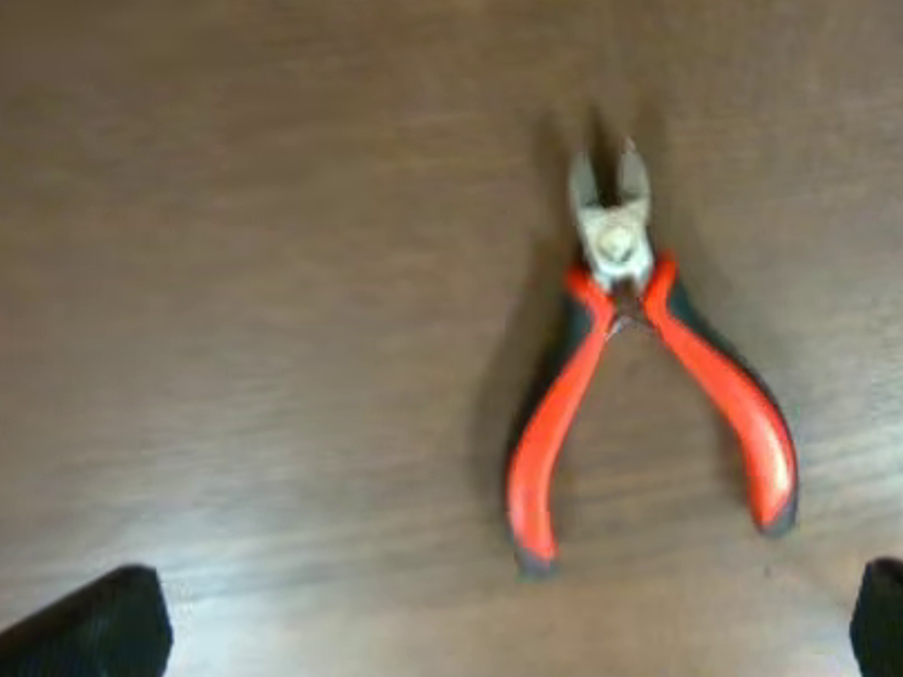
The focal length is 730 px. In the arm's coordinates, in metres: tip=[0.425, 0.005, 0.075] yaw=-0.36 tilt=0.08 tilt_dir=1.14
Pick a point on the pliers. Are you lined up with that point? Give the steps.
Pliers: at (615, 244)
Going straight down, the gripper lands at: (511, 348)
Offset right in the picture ≈ 0.023 m
Offset up in the picture ≈ 0.028 m
Picture right, in the arm's axes = (cos(yaw), sin(yaw)) = (cos(-0.36), sin(-0.36)) = (0.936, -0.352)
Picture up, in the arm's axes = (-sin(yaw), cos(yaw)) = (0.352, 0.936)
Move = offset right × picture right + offset up × picture up = 0.023 × (0.936, -0.352) + 0.028 × (0.352, 0.936) = (0.031, 0.018) m
New position = tip + move = (0.425, 0.005) + (0.031, 0.018) = (0.456, 0.023) m
Distance to move = √(0.031² + 0.018²) = 0.036 m
Lined up (within 0.02 m)? 0.036 ≥ 0.02, so no
